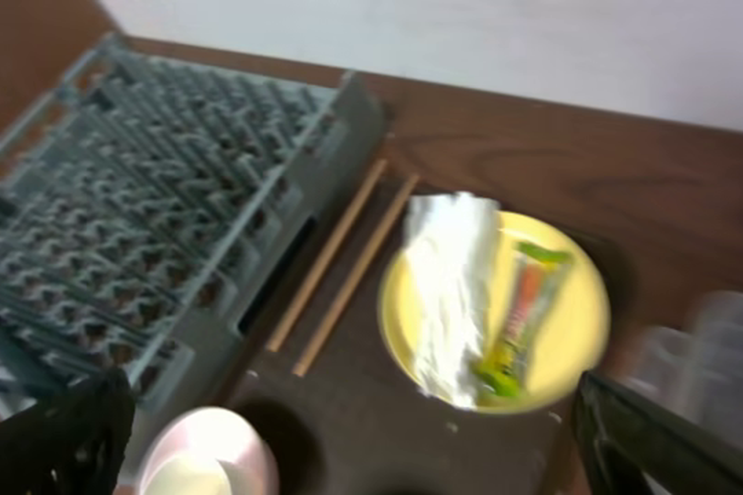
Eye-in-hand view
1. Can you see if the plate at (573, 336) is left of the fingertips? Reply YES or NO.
NO
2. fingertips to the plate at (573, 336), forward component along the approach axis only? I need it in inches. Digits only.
8.8
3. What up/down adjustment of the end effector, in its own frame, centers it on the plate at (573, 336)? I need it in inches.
5.6 down
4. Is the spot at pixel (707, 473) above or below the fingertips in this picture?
below
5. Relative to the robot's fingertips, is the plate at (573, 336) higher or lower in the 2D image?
higher
